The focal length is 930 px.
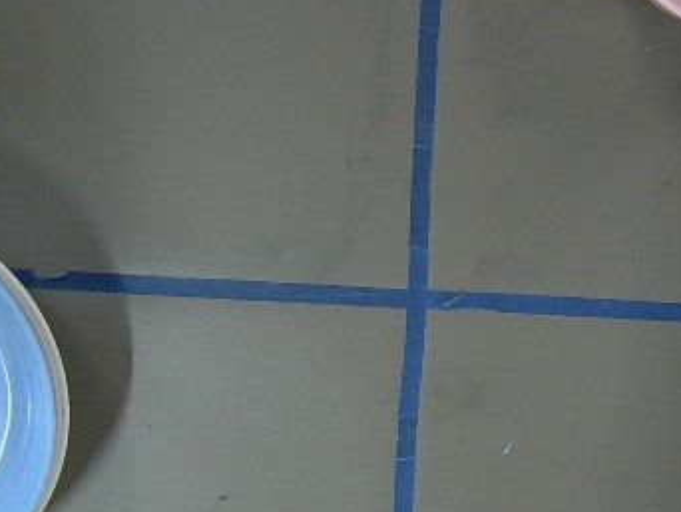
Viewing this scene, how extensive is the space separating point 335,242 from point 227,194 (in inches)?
2.27

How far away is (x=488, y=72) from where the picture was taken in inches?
17.96

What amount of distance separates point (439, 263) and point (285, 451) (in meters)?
0.124

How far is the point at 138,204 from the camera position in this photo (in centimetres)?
46.9

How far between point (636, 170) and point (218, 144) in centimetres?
20.8

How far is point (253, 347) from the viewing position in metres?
0.472

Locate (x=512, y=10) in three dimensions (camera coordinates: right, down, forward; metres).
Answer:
(0.084, -0.120, 0.453)

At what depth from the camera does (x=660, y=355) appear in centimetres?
46.0

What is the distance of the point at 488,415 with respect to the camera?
0.468m

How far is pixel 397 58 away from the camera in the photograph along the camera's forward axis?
0.458m

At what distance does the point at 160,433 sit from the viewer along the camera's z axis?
0.477 metres

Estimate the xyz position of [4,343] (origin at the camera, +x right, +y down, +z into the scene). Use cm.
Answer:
(-15.8, 4.2, 45.7)

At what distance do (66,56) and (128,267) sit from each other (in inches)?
4.13

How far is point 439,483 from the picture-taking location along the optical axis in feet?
1.551

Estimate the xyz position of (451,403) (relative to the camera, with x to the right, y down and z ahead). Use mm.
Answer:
(56, 76, 469)

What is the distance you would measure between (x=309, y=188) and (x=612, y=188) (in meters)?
0.152

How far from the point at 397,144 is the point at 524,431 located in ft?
0.526

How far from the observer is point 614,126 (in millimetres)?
455
